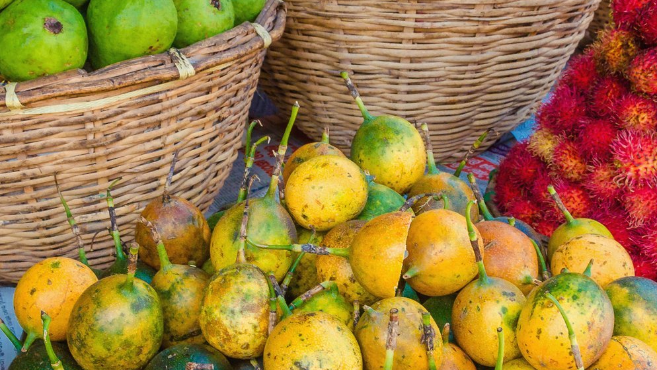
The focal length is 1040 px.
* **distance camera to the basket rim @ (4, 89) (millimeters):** 849
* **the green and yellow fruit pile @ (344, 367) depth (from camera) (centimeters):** 69
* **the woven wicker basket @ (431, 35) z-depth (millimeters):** 1132
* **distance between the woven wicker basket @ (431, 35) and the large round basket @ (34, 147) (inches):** 18
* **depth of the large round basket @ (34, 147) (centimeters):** 89
